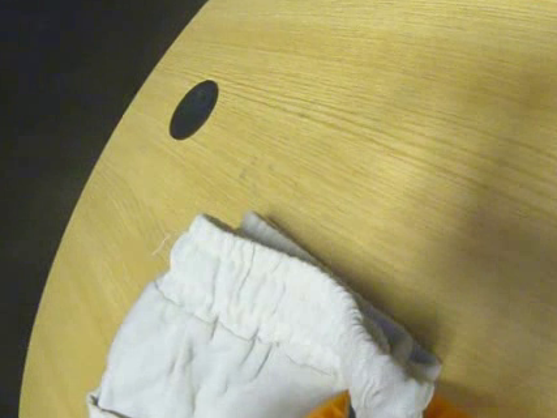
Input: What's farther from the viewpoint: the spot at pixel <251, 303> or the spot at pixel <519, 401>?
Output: the spot at pixel <251, 303>
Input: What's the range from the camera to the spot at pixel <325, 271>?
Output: 6.3 inches
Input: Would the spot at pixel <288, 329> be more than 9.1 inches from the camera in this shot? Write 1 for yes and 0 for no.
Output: 0
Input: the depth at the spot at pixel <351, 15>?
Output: 9.6 inches
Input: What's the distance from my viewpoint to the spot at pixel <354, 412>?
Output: 4.7 inches
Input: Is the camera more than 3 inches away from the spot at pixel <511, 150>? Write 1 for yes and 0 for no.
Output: 1
